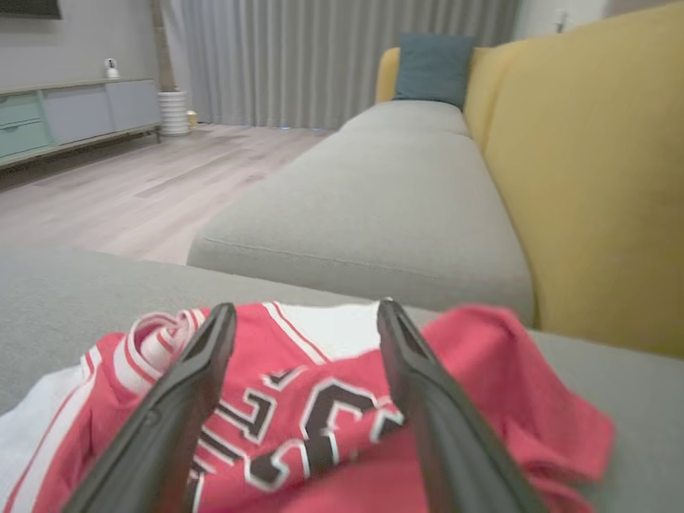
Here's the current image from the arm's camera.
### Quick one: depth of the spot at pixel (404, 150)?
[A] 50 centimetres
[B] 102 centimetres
[B] 102 centimetres

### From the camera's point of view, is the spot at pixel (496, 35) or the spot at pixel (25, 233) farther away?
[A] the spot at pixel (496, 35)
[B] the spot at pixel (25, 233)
[A] the spot at pixel (496, 35)

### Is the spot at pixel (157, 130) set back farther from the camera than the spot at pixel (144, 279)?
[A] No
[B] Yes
[B] Yes

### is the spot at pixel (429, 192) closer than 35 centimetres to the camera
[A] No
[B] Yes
[A] No

